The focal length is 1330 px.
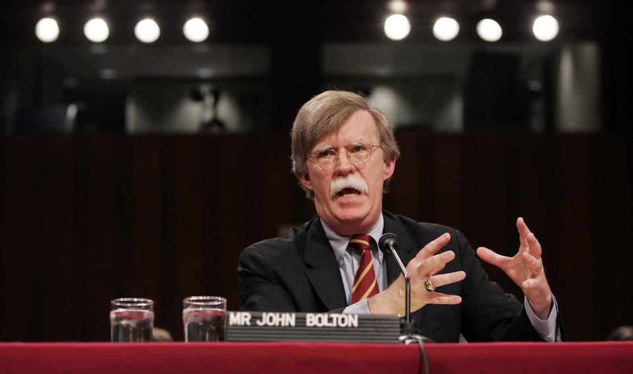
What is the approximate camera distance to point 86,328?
9.32 meters

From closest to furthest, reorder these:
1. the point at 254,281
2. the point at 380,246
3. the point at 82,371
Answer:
the point at 82,371
the point at 380,246
the point at 254,281

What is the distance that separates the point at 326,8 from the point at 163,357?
7.88 m

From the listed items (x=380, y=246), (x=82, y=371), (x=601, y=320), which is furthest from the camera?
(x=601, y=320)

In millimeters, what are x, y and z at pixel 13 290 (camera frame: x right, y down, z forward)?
(-2135, 729, 9352)

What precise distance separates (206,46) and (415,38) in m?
1.54

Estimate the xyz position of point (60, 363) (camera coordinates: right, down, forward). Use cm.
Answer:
(-40, 27, 205)

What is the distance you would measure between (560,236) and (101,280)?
3261mm

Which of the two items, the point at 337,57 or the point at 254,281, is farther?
the point at 337,57

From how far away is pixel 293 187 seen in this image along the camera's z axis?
965cm

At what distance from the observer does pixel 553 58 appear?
9.69m

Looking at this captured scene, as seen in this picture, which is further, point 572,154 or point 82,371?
point 572,154

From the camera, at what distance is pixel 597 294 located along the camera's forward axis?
9.30m

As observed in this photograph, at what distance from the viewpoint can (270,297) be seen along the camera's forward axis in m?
3.61

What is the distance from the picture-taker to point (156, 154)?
9687 millimetres

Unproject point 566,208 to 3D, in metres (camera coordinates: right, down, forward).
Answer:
(1.78, 0.15, 9.45)

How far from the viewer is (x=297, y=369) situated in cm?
208

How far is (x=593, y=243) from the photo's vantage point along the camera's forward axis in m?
9.41

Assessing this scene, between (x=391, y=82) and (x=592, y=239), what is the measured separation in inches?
72.3

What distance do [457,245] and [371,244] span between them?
0.98 feet

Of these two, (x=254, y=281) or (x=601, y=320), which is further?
(x=601, y=320)

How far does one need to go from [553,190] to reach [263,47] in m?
2.37

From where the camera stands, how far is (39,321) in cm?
934
